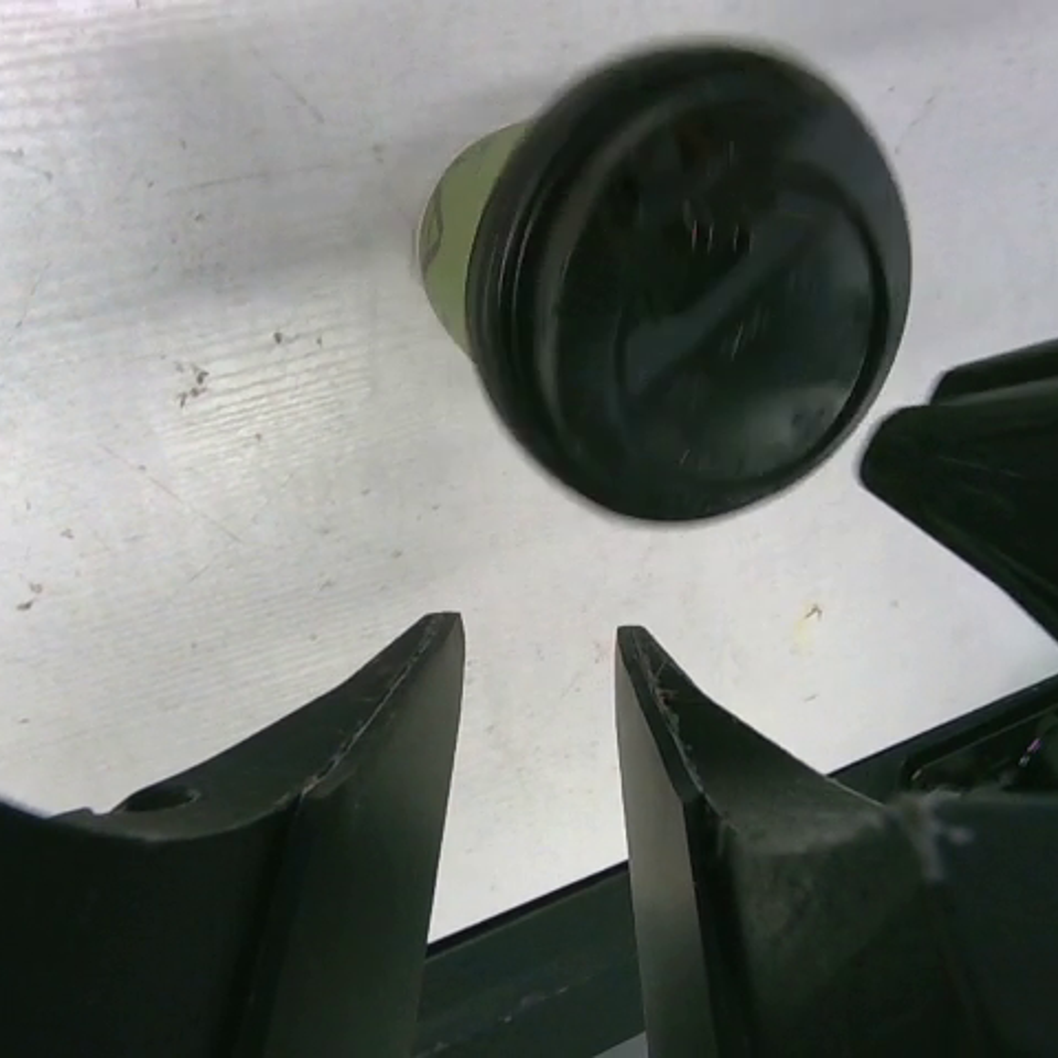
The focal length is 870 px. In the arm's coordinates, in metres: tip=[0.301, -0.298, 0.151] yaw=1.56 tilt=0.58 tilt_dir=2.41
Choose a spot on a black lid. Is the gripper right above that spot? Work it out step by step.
Black lid: pixel (688, 287)
Going straight down, the gripper lands at: (372, 409)
Gap right in the picture ~ 0.031 m
Gap up in the picture ~ 0.055 m
Picture right, in the arm's axes = (cos(yaw), sin(yaw)) = (cos(1.56), sin(1.56)) = (0.011, 1.000)
Picture up, in the arm's axes = (-sin(yaw), cos(yaw)) = (-1.000, 0.011)
Move = gap right * picture right + gap up * picture up = 0.031 * (0.011, 1.000) + 0.055 * (-1.000, 0.011) = (-0.055, 0.032) m
New position = tip + move = (0.301, -0.298) + (-0.055, 0.032) = (0.246, -0.266) m
Length of the move = sqrt((-0.055)**2 + 0.032**2) = 0.064 m
Lined up (within 0.02 m)? 0.064 >= 0.02, so no
